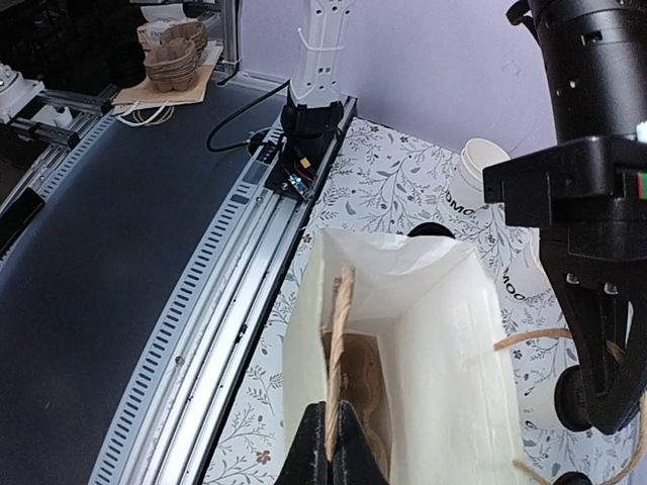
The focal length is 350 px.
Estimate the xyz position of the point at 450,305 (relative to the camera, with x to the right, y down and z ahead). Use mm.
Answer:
(98, 51, 255)

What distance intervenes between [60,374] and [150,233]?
25.6cm

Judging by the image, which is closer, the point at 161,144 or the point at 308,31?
the point at 308,31

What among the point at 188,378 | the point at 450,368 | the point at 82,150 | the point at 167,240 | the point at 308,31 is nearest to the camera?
the point at 450,368

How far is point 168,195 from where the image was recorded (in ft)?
1.733

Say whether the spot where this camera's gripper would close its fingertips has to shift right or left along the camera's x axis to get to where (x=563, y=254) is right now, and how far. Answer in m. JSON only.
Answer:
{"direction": "right", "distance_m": 0.083}

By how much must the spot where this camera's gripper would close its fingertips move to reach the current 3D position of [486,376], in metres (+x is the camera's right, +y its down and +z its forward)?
(0.110, 0.041, 0.113)

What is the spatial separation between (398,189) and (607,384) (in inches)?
20.72

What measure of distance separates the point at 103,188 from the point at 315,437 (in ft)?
2.002

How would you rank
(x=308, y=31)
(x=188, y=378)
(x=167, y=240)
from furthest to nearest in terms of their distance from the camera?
(x=167, y=240) > (x=188, y=378) > (x=308, y=31)

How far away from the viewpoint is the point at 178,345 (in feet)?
1.347

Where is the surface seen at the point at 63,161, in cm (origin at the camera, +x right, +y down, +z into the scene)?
(-52.5, -15.8, 54.0)

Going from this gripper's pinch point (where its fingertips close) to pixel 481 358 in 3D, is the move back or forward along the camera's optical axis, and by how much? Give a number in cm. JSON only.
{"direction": "forward", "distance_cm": 12.2}

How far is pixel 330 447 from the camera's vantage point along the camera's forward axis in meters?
0.068

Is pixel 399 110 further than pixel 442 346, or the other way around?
pixel 399 110

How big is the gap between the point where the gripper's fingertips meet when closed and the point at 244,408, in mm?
344

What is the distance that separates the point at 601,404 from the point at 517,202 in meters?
0.086

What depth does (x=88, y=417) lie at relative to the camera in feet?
1.103

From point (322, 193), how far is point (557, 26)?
0.494 meters

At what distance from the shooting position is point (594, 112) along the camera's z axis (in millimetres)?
75

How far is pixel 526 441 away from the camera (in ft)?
1.274

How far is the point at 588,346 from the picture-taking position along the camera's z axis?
0.097 meters

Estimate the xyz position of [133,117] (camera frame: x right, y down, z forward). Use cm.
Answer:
(-39.8, -25.5, 61.2)

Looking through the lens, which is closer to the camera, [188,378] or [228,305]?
[188,378]

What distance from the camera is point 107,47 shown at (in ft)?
7.048

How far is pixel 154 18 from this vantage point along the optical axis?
705 millimetres

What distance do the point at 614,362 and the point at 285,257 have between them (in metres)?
0.440
